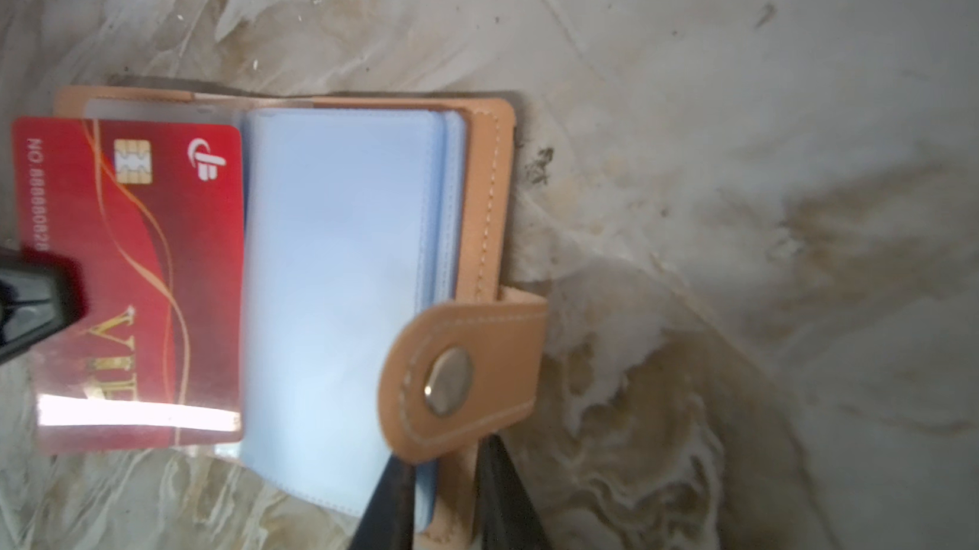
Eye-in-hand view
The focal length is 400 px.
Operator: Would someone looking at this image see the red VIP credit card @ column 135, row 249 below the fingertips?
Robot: No.
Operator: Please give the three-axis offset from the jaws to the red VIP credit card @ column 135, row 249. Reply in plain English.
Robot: To bring the fingertips to the red VIP credit card @ column 135, row 249, the gripper must move 8.9 centimetres to the left, 3.4 centimetres up and 3.4 centimetres forward.
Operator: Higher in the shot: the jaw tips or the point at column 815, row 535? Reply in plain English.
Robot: The jaw tips are higher in the shot.
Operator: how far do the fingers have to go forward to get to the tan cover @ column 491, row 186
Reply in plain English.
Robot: Along where the gripper points, the separation between its tips and the tan cover @ column 491, row 186 is 2.5 centimetres.
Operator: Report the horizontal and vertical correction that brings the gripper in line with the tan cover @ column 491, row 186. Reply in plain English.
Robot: In the wrist camera view, aligning the jaws with the tan cover @ column 491, row 186 takes a move of 0.9 centimetres to the right and 5.5 centimetres up.
